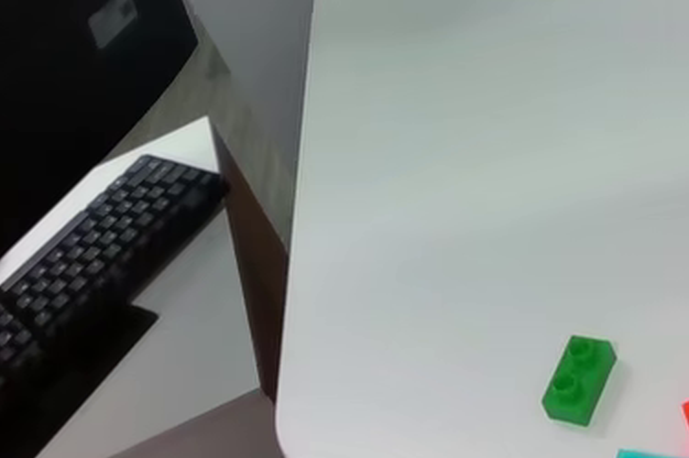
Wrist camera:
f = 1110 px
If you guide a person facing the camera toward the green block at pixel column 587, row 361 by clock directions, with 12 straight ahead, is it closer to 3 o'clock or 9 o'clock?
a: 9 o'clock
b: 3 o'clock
a
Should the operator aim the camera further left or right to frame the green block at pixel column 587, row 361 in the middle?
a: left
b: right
b
